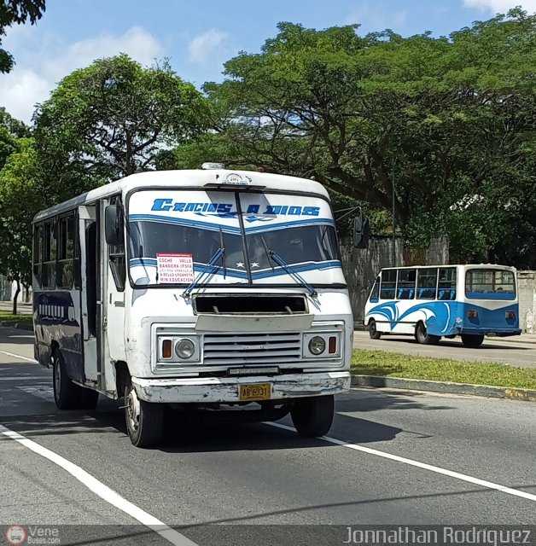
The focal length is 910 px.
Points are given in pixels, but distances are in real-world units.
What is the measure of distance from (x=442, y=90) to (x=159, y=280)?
81.7 ft

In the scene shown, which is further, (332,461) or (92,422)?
(92,422)

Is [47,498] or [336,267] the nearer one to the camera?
[47,498]

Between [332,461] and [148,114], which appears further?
[148,114]

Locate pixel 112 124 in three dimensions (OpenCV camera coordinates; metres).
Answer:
(-6.63, -6.34, 38.78)

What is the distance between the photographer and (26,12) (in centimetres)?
1391

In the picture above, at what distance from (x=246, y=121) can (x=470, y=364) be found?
19.5 meters

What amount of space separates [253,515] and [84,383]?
5064 millimetres

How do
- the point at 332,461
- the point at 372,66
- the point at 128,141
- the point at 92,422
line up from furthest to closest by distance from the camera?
the point at 128,141, the point at 372,66, the point at 92,422, the point at 332,461

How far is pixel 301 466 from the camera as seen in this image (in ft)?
27.7

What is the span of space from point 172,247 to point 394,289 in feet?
73.9

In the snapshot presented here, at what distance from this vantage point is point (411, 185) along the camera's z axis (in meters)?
40.9

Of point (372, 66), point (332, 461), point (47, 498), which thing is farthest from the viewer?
point (372, 66)

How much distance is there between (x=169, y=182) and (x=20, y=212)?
102 feet

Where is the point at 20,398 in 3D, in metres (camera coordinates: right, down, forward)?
(-3.75, 1.91, 13.80)

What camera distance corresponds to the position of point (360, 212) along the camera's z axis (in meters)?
11.0

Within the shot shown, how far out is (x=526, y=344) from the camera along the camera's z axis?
3039 centimetres

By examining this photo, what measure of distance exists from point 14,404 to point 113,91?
2724 cm

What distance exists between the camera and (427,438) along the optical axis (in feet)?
33.3

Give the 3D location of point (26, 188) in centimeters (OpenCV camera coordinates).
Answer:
(-1005, -350, 3800)

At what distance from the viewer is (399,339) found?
105 feet

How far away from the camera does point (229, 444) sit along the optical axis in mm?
9695

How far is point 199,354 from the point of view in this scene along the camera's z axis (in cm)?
891
